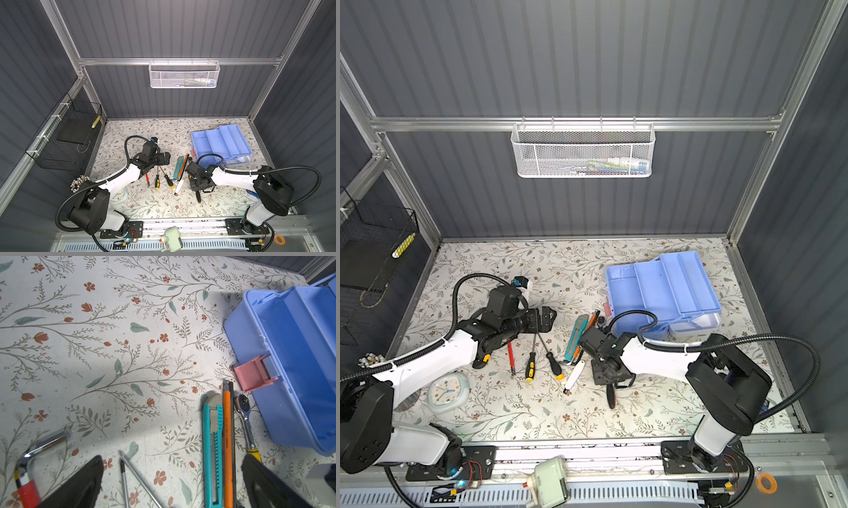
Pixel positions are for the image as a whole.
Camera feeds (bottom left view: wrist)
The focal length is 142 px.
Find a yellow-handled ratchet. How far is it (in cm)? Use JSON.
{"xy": [243, 408], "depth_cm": 24.2}
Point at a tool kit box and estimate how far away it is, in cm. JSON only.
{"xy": [309, 365], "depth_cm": 28.9}
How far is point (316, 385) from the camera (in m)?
0.287
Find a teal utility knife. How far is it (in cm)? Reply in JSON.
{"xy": [212, 452], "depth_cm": 21.0}
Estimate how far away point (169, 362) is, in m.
0.239
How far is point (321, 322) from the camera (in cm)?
29.1
